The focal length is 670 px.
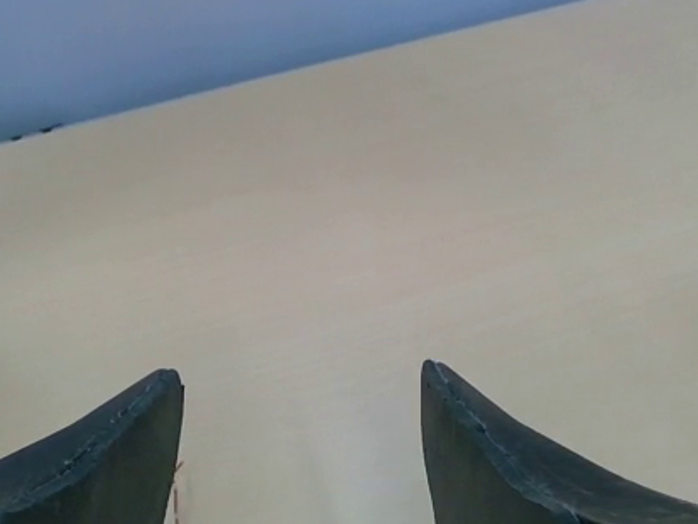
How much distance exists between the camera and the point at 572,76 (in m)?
0.589

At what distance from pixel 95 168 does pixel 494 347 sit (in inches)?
14.41

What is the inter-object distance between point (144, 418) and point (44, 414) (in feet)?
1.048

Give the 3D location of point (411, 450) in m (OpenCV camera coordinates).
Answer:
(0.033, 0.101, 0.356)

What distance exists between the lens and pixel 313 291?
441 mm

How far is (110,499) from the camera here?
9.6cm

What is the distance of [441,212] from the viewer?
484 millimetres

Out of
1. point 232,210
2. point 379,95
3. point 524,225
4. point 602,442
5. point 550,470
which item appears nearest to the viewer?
point 550,470

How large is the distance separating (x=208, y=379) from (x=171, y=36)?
1.230 feet

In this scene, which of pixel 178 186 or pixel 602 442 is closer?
pixel 602 442

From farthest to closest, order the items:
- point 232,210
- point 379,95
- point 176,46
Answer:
1. point 176,46
2. point 379,95
3. point 232,210

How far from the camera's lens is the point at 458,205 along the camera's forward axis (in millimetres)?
487

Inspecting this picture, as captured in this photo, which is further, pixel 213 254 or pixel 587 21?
pixel 587 21

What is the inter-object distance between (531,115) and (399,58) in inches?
5.85

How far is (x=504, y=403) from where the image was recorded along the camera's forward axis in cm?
37.2

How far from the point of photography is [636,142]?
20.46 inches

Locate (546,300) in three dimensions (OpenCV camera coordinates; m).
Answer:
(0.123, 0.024, 0.420)

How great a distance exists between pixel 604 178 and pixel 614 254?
7.7cm

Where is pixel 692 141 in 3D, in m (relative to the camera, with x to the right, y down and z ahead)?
(0.258, -0.091, 0.515)

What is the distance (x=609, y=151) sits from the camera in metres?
0.515

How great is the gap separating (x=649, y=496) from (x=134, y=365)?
14.82 inches

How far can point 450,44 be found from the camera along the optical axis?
648 mm

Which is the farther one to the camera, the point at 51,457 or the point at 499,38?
the point at 499,38
